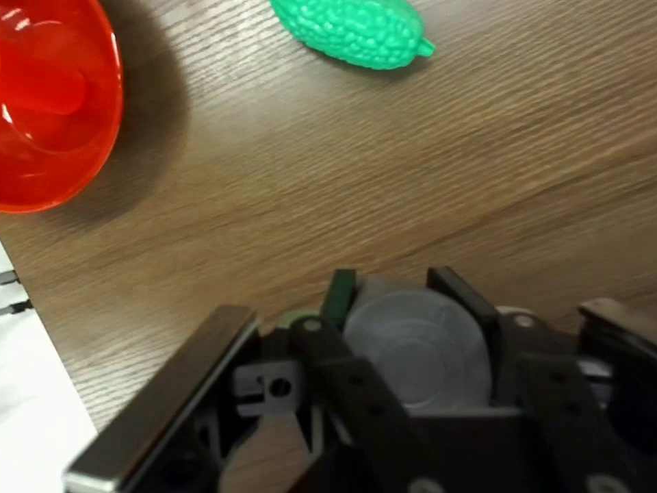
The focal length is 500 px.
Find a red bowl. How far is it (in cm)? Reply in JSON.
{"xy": [17, 158], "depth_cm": 35.0}
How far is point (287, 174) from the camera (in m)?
0.339
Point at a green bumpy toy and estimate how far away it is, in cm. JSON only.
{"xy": [367, 31], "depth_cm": 27.6}
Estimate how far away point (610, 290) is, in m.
0.321
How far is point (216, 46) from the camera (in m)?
0.330
